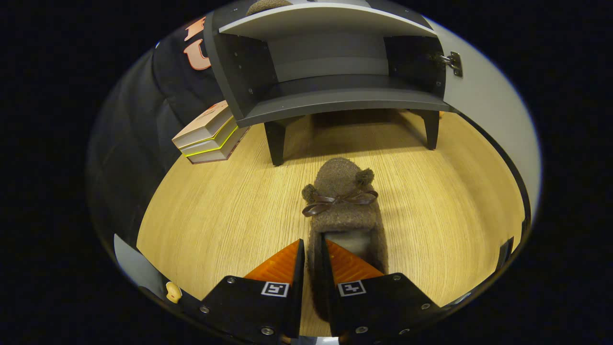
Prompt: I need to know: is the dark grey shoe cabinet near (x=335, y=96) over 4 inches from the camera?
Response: yes

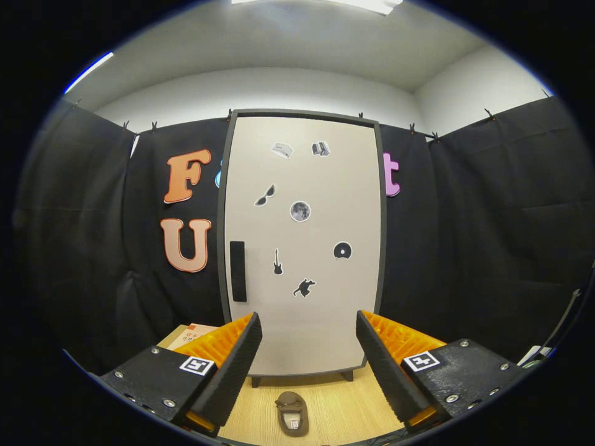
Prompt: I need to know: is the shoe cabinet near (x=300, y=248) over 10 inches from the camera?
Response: yes

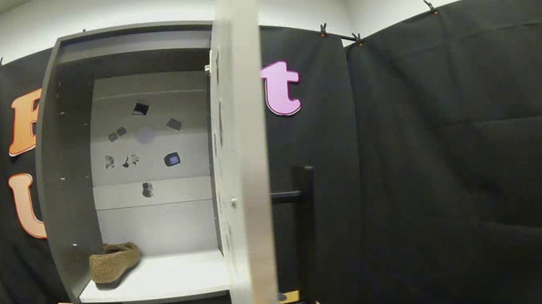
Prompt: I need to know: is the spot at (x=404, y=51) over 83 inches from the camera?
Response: no

